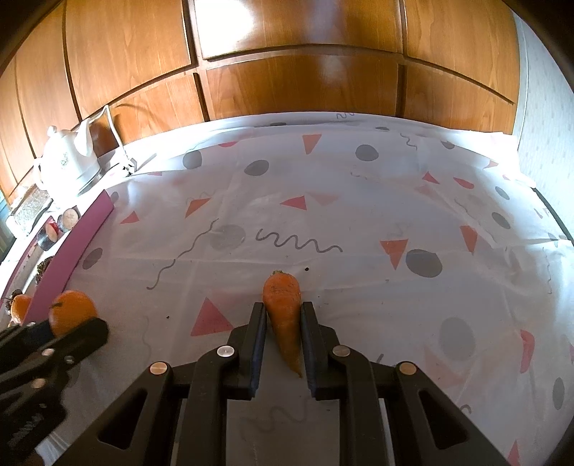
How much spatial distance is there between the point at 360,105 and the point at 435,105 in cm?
17.1

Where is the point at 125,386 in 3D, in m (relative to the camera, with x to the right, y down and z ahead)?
(-0.093, 0.081, 0.087)

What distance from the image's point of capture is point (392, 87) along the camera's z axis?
291mm

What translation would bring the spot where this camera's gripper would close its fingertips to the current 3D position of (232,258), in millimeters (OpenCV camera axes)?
(-37, -30, 27)

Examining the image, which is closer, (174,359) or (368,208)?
(174,359)

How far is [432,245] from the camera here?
14.7cm

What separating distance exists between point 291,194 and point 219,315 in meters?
0.132

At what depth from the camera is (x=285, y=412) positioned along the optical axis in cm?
8.4

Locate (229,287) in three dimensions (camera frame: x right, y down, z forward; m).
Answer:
(-0.034, 0.024, 0.138)

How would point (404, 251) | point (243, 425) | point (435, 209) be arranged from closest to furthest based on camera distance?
1. point (243, 425)
2. point (404, 251)
3. point (435, 209)

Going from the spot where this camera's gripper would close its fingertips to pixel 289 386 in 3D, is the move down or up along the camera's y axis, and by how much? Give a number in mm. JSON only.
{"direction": "down", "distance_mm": 30}

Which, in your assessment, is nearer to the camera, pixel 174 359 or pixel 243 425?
pixel 243 425

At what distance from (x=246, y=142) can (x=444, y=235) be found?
24.6 cm

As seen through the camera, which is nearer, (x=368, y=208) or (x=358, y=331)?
(x=358, y=331)

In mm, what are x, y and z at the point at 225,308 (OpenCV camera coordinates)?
(-34, 36, 128)

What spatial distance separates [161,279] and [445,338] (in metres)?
0.194

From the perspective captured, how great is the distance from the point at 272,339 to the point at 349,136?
0.254 metres

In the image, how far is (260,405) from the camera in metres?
0.086

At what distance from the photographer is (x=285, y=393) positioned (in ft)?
0.298

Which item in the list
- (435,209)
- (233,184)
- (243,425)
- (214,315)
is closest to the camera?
(243,425)

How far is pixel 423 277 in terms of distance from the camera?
12.8 cm

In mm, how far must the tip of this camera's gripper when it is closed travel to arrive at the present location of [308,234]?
65

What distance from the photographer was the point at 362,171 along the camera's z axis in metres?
0.224

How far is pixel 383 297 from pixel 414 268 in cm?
3.7

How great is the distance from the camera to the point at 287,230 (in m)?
0.173

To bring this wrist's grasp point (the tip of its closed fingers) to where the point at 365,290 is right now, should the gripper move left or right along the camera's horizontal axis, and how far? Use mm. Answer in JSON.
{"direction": "right", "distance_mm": 51}

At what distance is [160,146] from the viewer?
0.364m
